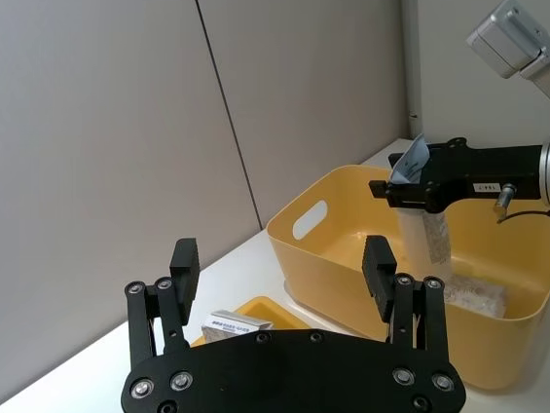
Which sits closer to the camera, pixel (210, 307) or the marbled carton at (473, 296), in this frame? Answer in JSON. Answer: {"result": "marbled carton at (473, 296)"}
Quick one: the translucent refill pouch at (424, 234) nearer the lens than pixel (374, 126)? Answer in JSON. Answer: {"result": true}
How much further away from here is pixel (389, 20) than pixel (133, 30), in millimeters? Answer in JSON. Answer: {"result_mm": 320}
